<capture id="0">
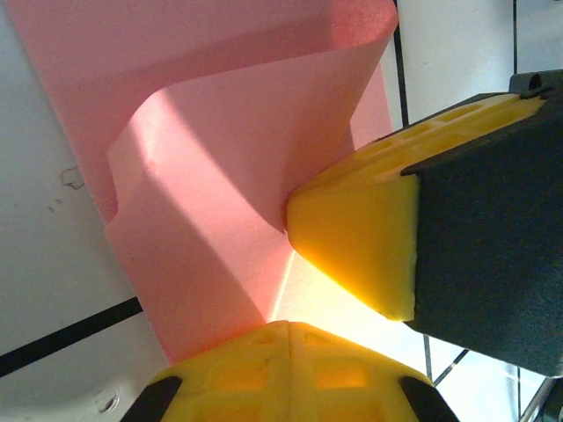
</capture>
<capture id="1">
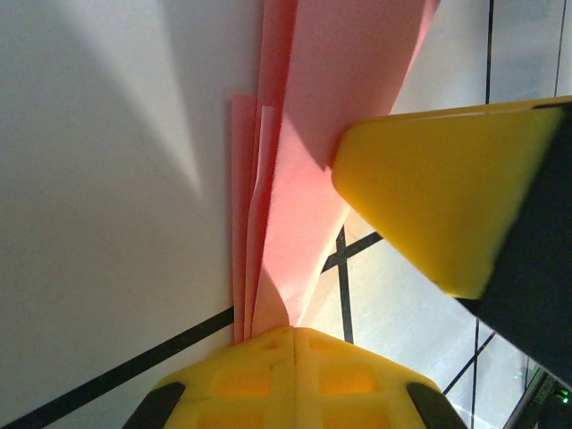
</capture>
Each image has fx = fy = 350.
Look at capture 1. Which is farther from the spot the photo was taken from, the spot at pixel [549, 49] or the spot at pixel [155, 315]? the spot at pixel [549, 49]
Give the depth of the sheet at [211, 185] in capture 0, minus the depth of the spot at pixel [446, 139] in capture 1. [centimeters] 2.2 cm
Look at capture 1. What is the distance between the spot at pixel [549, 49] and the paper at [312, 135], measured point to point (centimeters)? approx. 19.4 cm
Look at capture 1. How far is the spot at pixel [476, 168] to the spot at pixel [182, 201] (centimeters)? approx. 5.3 cm
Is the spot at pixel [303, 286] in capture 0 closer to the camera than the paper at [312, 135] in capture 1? no
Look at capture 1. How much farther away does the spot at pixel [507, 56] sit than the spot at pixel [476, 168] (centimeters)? approx. 10.2 cm
